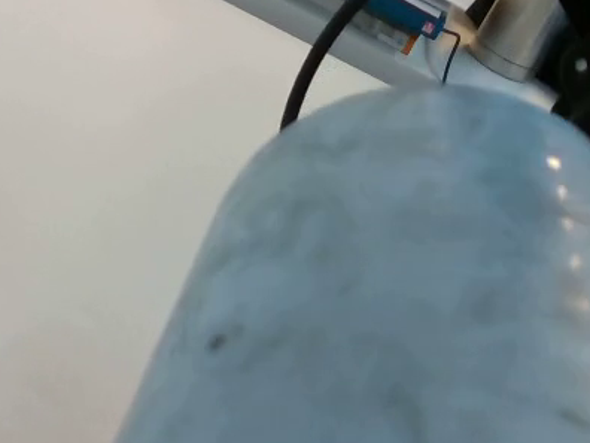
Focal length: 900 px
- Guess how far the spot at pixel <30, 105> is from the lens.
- 26.4 in.
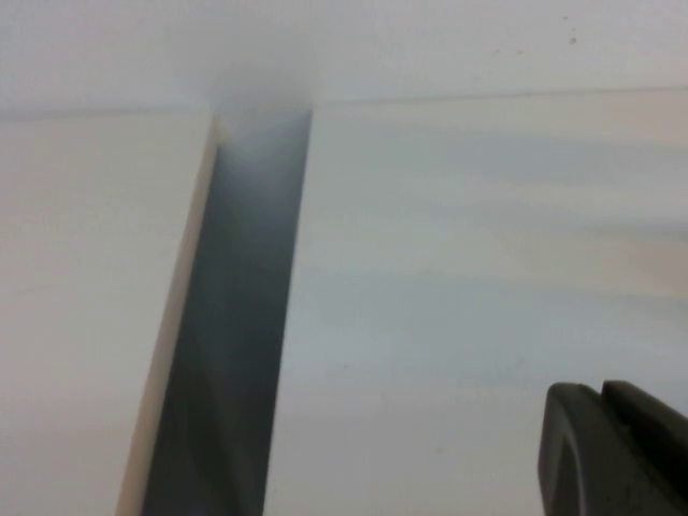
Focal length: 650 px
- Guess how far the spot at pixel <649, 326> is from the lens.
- 14.2 in.
